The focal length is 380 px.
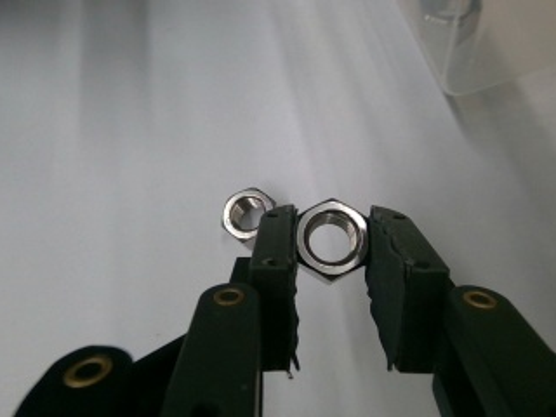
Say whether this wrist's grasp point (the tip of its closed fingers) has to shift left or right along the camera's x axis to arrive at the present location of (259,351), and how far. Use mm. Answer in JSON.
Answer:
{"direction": "left", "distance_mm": 17}

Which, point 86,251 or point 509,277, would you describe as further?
point 86,251

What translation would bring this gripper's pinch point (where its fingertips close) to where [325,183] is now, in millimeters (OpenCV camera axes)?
(7, -17, 52)

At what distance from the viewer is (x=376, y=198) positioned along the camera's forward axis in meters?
0.16

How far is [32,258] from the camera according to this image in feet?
0.60

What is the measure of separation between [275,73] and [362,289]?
115 millimetres

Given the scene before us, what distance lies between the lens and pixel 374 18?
19.1cm

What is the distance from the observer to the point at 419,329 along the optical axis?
7.1 cm

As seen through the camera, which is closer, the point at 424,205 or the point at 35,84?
the point at 424,205

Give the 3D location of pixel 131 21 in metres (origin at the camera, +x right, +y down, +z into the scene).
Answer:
(-0.088, -0.112, 0.229)

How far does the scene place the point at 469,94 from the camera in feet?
0.54

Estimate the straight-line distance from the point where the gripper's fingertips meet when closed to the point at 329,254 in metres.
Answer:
0.04

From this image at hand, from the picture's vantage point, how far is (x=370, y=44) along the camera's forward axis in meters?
0.19

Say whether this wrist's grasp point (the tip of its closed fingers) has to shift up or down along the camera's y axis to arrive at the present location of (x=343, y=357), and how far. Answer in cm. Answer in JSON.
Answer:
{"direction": "down", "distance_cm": 4.8}

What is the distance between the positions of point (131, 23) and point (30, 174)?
105 mm

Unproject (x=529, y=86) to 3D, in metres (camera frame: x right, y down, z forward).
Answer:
(0.110, -0.054, 0.159)

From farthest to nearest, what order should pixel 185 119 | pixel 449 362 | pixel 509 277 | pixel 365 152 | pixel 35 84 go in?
pixel 35 84 → pixel 185 119 → pixel 365 152 → pixel 509 277 → pixel 449 362

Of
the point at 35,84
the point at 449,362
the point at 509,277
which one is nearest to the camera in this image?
the point at 449,362

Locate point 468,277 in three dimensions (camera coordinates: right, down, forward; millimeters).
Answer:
(71, 26, 137)

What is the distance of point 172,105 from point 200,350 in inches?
6.57

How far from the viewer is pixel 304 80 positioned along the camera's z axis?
7.32 inches

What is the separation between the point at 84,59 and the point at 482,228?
23.0cm

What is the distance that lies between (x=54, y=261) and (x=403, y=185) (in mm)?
161

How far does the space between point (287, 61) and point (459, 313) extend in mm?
163

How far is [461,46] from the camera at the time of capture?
173 mm

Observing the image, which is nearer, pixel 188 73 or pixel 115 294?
pixel 115 294

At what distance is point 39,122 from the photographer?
21.4 cm
